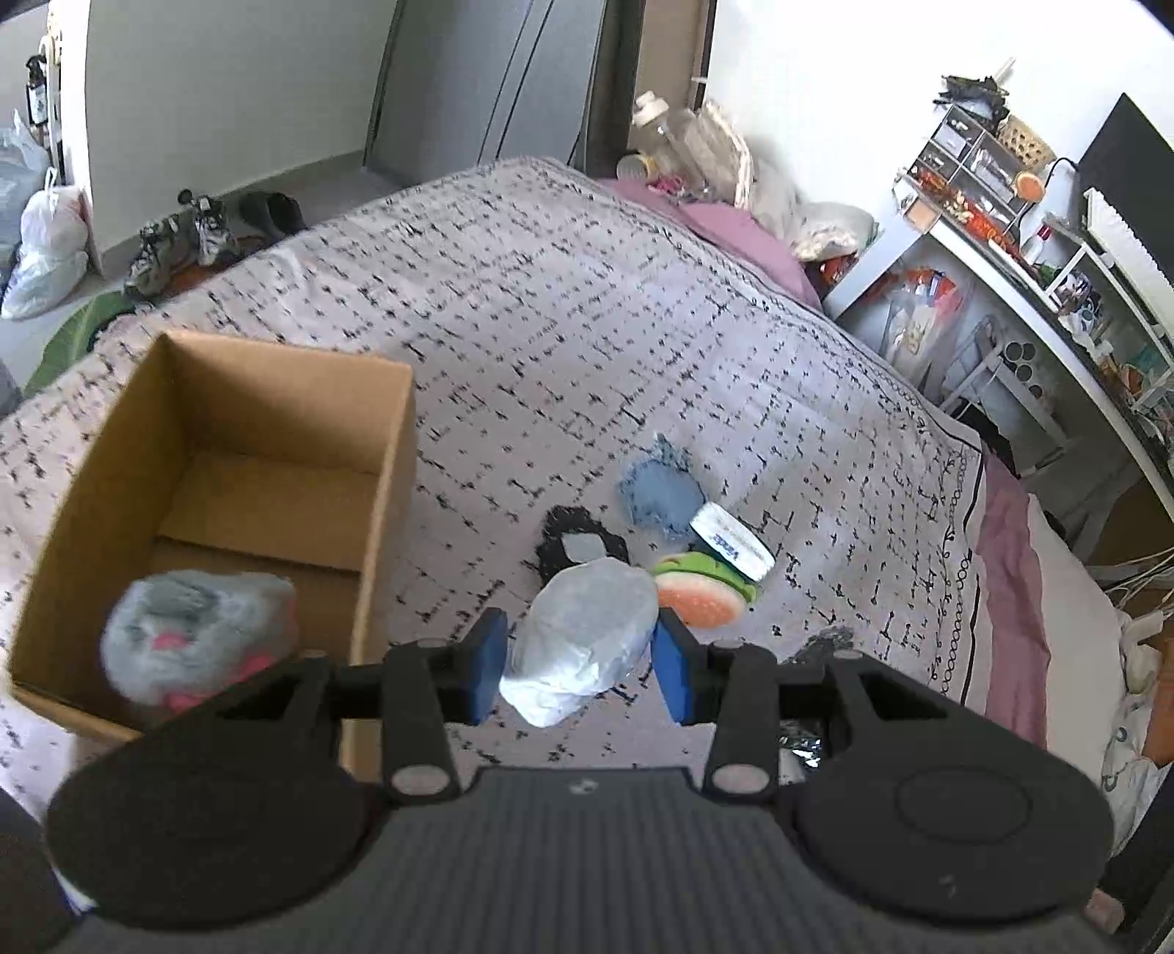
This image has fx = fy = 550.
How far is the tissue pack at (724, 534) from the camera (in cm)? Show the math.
Actual size ≈ 5.4 cm
Endpoints: (697, 510), (769, 572)
Size in pixels = √((769 − 697)² + (572 − 510)²) = 95 px
Depth = focal length × actual size ÷ size in pixels = 550 × 5.4 ÷ 95 = 31.3 cm
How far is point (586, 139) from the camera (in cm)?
76.7
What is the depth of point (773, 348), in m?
0.56
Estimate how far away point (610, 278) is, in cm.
54.6
